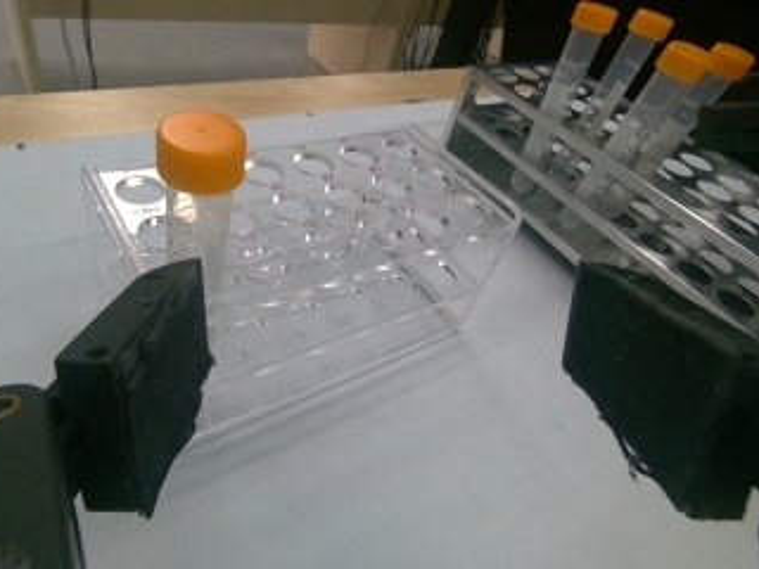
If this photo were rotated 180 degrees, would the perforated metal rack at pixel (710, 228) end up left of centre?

Yes.

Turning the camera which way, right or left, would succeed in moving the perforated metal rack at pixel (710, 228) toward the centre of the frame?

Right.

